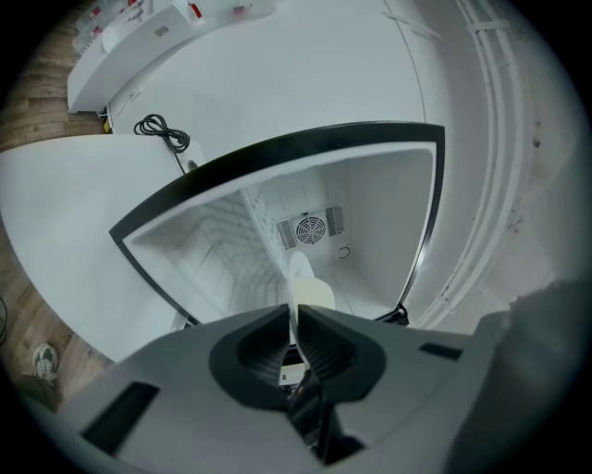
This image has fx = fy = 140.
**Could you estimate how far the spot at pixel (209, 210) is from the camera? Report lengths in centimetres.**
30.7 cm or so.

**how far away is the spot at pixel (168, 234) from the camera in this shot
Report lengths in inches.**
Approximately 7.4 in.

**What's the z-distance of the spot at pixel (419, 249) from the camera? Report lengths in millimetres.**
The depth is 189 mm.

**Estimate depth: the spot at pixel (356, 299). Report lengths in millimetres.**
The spot at pixel (356, 299) sits about 349 mm away.

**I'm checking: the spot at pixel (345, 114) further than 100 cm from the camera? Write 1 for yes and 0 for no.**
0

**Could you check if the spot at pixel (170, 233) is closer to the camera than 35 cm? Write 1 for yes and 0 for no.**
1

